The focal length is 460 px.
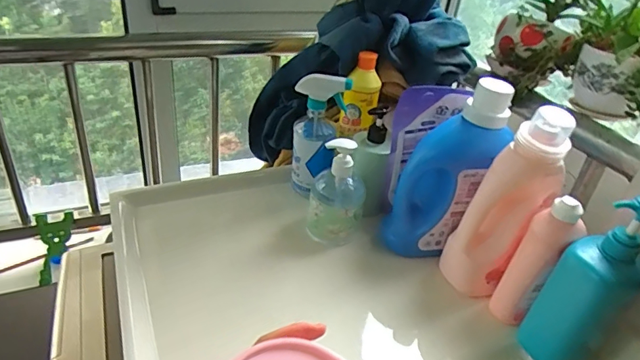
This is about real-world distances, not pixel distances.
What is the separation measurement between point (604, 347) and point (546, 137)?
0.290 m

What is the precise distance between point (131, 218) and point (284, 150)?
1.059 ft

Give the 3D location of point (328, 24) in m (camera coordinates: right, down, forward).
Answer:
(0.015, -0.283, 0.831)

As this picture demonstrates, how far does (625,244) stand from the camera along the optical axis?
504 millimetres

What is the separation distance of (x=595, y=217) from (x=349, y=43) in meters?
0.492

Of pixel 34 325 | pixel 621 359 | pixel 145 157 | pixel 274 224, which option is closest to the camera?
pixel 621 359

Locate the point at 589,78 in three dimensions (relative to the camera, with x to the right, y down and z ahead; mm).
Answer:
(416, -157, 706)

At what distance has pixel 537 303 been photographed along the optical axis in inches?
23.07

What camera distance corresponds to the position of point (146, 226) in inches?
30.48

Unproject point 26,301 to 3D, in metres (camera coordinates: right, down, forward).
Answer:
(-0.635, 0.262, 0.988)

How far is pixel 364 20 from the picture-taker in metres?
0.761

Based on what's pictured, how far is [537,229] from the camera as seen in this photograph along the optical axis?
57.0 cm

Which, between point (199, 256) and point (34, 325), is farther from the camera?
point (34, 325)

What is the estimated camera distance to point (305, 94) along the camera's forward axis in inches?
28.88

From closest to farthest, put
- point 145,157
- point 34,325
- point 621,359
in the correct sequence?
1. point 621,359
2. point 34,325
3. point 145,157

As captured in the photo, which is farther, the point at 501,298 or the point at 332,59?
the point at 332,59

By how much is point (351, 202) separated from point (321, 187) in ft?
0.173

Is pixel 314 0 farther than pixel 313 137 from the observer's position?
Yes

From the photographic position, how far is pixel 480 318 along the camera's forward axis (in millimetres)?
645

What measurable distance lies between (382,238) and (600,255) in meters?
0.303

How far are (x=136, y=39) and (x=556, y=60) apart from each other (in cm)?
76.7

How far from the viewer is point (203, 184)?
2.702 feet

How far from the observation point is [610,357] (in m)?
0.596
